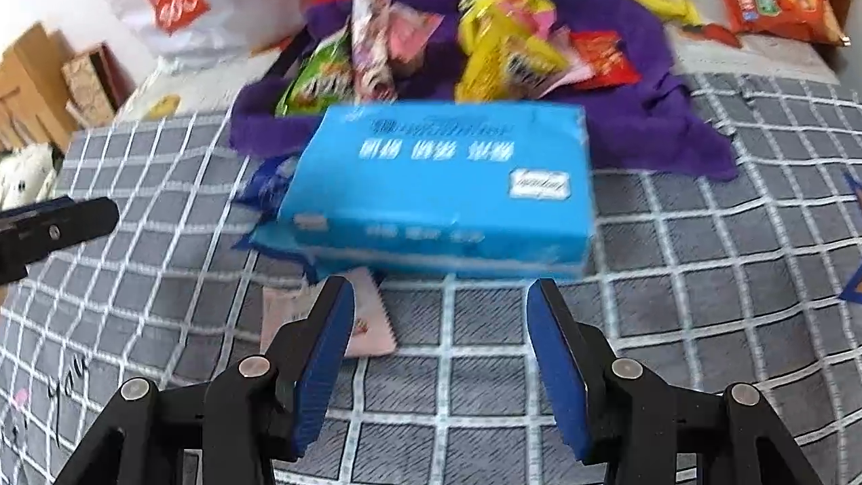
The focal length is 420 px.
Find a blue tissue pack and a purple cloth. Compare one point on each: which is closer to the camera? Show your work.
Blue tissue pack: at (404, 185), depth ≈ 19.9 cm
Purple cloth: at (645, 124), depth ≈ 23.5 cm
Comparison: 19.9 < 23.5
Answer: blue tissue pack
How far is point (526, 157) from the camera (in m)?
0.20
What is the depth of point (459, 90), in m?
0.32
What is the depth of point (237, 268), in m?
0.25
